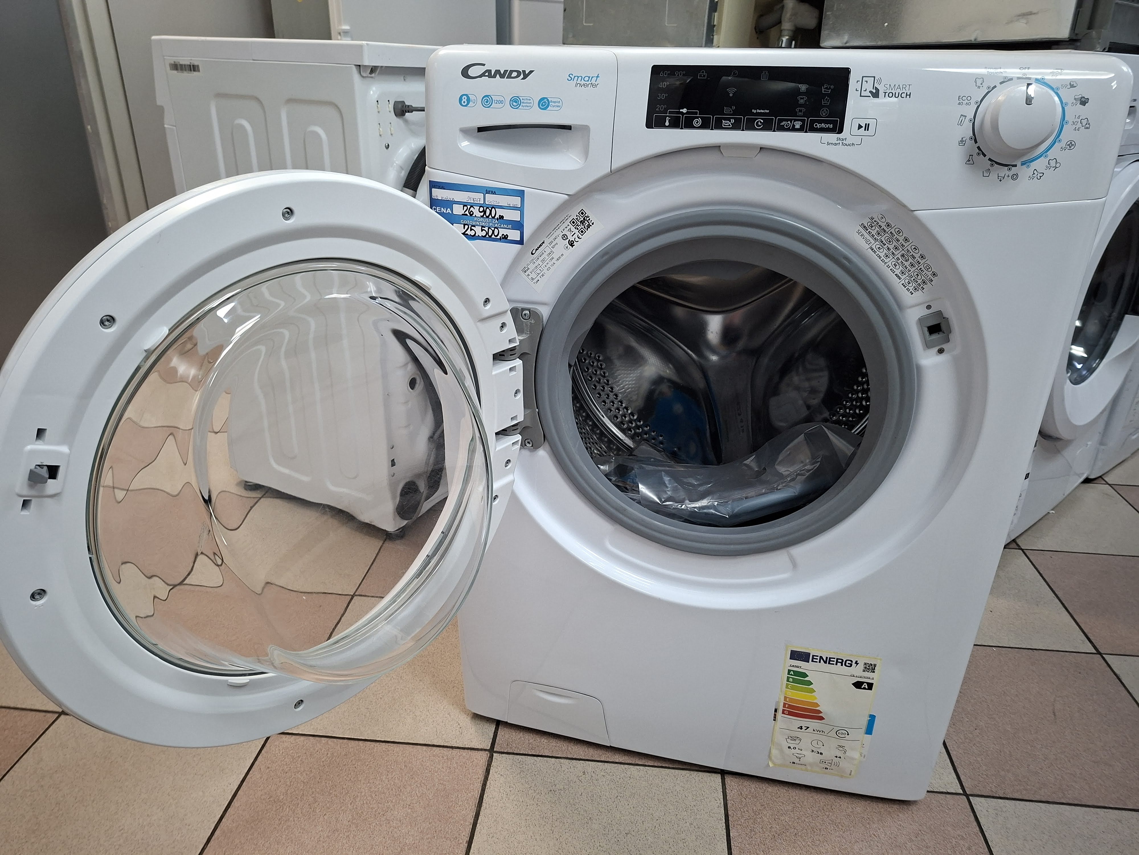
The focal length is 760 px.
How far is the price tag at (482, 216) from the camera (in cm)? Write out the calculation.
Edges: (429, 204), (523, 214)
Actual size ≈ 9.5 cm
Size in the image = √((523 - 429)² + (214 - 204)²) = 95 px
Depth = focal length × actual size / size in the image = 760 × 9.5 / 95 = 76.0 cm
